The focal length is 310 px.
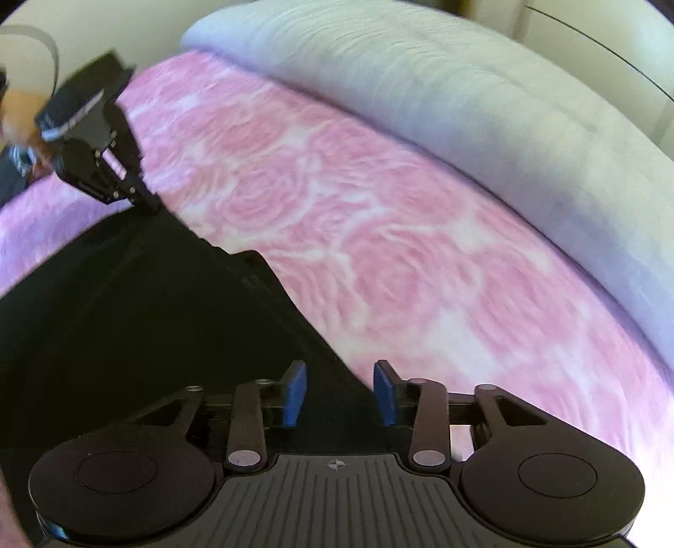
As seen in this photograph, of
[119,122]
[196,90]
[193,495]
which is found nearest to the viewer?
[193,495]

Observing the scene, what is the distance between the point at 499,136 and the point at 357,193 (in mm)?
176

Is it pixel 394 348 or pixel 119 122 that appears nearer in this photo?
pixel 119 122

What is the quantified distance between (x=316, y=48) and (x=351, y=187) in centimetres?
27.5

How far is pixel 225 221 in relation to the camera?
0.31m

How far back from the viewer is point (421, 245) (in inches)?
11.80

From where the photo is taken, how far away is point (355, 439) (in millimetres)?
181

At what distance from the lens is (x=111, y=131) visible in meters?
0.15

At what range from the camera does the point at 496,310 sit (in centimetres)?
26.9

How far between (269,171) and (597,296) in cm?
42.5

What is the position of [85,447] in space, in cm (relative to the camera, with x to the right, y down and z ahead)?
(-5.7, 3.4, 5.0)

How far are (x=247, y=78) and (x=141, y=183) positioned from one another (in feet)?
1.52

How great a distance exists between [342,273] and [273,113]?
12.11 inches

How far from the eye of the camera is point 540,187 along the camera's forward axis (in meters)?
0.27

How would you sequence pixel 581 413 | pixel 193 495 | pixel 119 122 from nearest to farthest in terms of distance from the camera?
1. pixel 193 495
2. pixel 119 122
3. pixel 581 413

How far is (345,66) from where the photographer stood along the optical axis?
1.196 ft

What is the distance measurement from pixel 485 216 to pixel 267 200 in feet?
0.81

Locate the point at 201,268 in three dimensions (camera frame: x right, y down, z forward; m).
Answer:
(-0.113, -0.026, 0.259)

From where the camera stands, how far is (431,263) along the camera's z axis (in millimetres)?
291

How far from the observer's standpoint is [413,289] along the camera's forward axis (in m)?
0.28

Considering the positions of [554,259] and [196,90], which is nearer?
[554,259]

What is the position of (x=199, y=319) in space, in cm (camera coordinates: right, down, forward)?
(-10.5, 1.7, 23.7)

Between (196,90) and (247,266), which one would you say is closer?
(247,266)
